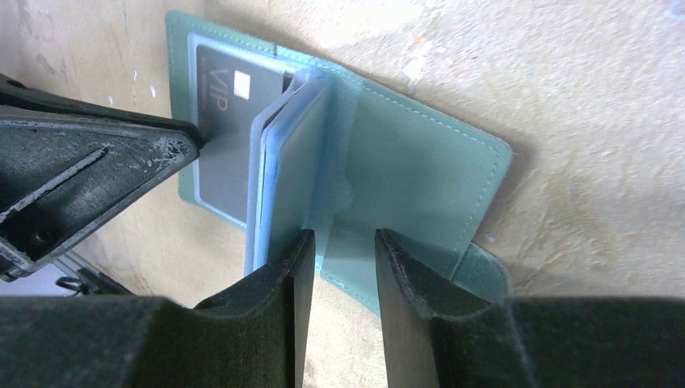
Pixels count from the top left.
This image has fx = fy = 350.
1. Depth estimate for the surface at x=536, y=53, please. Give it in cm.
9.8
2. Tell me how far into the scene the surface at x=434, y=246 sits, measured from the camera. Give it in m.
0.137
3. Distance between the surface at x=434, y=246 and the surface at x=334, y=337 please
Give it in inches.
4.0
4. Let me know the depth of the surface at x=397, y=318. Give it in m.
0.083
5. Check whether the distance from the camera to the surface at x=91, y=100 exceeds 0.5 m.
Nope.
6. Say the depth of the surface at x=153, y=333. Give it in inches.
1.3
